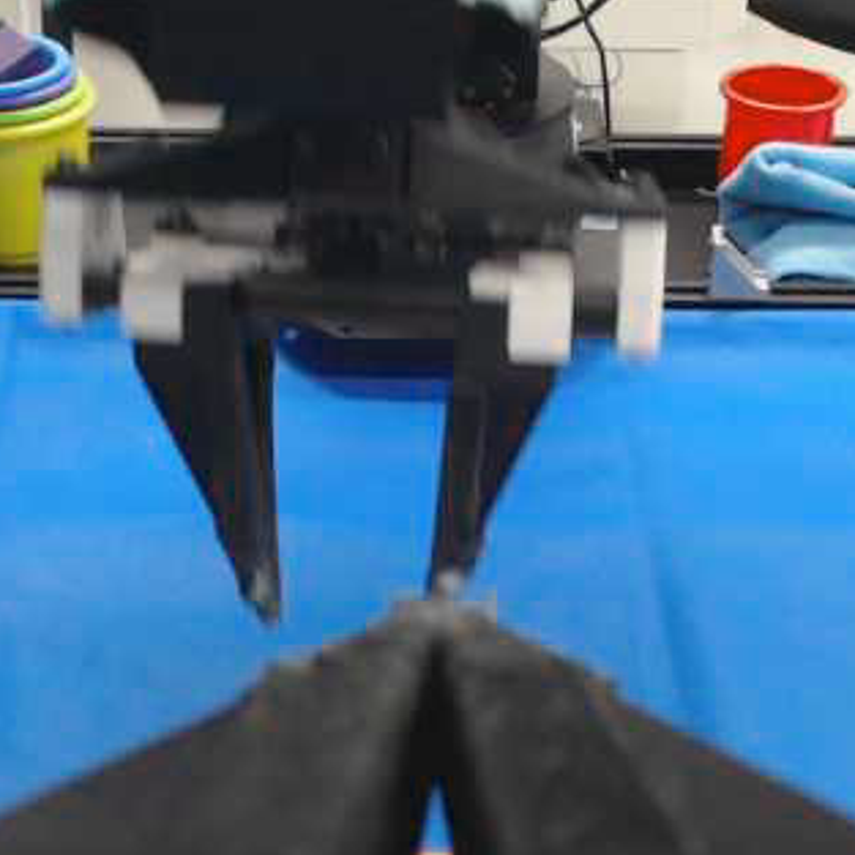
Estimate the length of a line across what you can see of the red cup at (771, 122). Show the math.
Real size ≈ 4.6 cm
Edge pixels: (722, 122), (834, 122)
Size in the image = 834 − 722 = 112 px
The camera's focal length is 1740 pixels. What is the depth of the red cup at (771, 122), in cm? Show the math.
Distance from the camera = focal length × real size / size in the image = 1740 × 4.6 / 112 = 71.5 cm
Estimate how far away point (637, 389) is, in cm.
62.4
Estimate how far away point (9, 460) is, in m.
0.578
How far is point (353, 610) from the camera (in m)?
0.512
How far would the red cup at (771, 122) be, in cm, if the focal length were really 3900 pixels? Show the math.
Distance from the camera = focal length × real size / size in the image = 3900 × 4.6 / 112 = 160.2 cm
